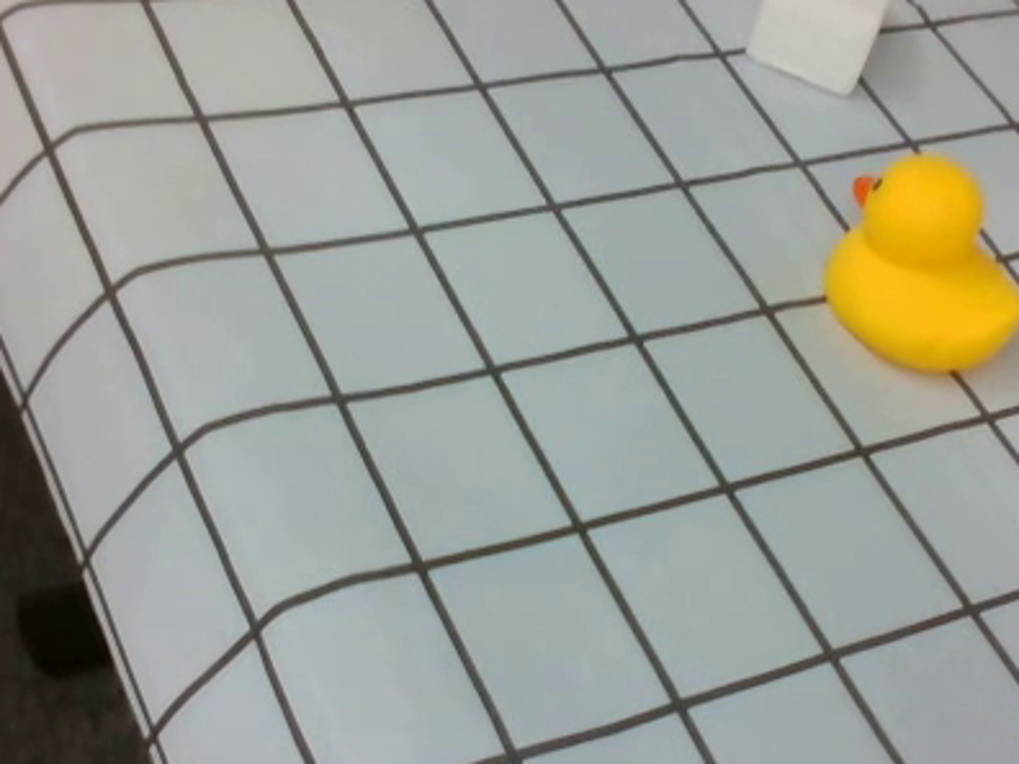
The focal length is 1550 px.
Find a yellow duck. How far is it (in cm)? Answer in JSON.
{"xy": [914, 286], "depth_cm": 39.2}
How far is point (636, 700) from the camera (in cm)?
32.7
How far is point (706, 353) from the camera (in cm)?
39.2
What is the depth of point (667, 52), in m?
0.462
